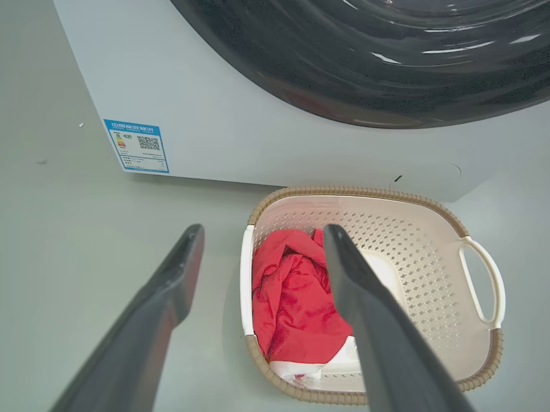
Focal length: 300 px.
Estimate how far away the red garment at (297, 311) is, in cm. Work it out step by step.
True size ~ 16.0 cm
Endpoints: (273, 231), (313, 363)
Size in the image = sqrt((313 - 273)**2 + (363 - 231)**2) = 138 px
Depth = focal length * true size / size in the image = 300 * 16.0 / 138 = 34.8 cm
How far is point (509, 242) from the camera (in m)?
0.617
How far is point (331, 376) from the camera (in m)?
0.394
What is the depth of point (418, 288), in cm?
45.4
